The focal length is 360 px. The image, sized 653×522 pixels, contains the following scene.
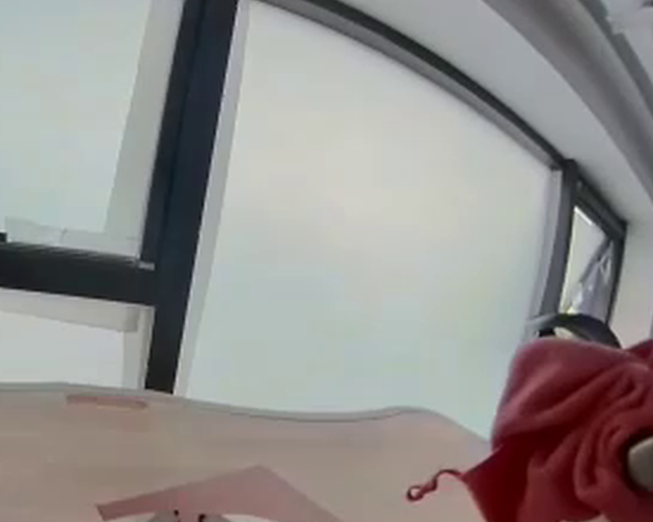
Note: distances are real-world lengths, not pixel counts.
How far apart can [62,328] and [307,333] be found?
678 millimetres

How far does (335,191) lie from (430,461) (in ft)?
2.536

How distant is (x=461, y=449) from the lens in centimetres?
59.3

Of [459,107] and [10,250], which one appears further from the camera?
[459,107]

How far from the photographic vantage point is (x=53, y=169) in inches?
27.04

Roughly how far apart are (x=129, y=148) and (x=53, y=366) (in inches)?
22.71

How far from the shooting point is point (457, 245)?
136.6cm

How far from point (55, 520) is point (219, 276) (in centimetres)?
76.6

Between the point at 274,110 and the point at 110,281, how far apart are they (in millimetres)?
637

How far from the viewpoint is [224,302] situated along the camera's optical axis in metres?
0.922

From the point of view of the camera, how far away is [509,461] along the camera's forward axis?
16.7 centimetres

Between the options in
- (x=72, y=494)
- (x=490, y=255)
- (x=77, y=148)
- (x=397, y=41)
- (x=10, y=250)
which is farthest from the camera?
(x=490, y=255)

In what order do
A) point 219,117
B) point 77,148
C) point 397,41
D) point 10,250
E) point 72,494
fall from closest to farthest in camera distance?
point 72,494, point 10,250, point 77,148, point 219,117, point 397,41

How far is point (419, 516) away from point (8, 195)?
3.254ft

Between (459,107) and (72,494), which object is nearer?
(72,494)

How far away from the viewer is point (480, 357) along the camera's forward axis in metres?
1.485

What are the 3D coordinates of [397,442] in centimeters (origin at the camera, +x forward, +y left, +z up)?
(56.0, -13.0, -28.6)

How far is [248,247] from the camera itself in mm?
953

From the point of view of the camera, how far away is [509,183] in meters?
1.539

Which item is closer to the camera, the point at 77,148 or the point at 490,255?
the point at 77,148

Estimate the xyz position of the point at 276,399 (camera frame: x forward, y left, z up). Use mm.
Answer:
(1014, 132, -409)

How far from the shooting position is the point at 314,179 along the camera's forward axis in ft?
3.462

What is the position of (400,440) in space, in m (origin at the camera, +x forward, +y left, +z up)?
(0.569, -0.136, -0.285)
